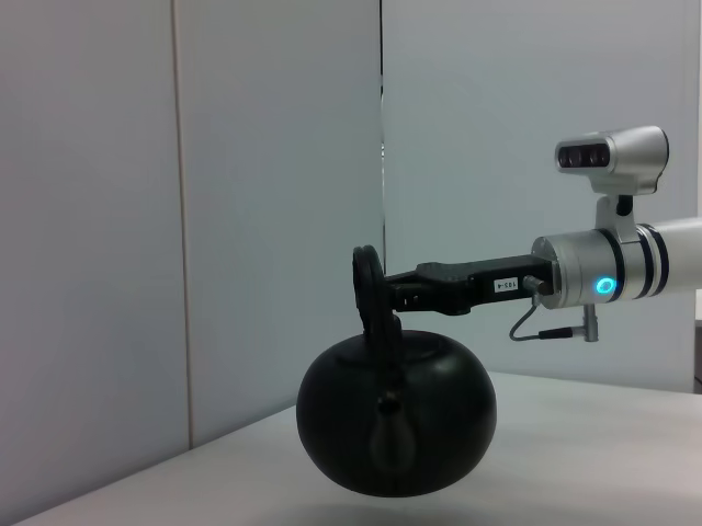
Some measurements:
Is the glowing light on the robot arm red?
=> No, it's blue
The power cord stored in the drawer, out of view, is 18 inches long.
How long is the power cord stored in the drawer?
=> 18 inches
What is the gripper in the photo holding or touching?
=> The handle of a black kettle
Find the depth of the teapot near (397,415).
=> 39.6 cm
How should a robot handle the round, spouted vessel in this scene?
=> Grip it firmly by its handle and keep it level so that nothing spills from the spout.
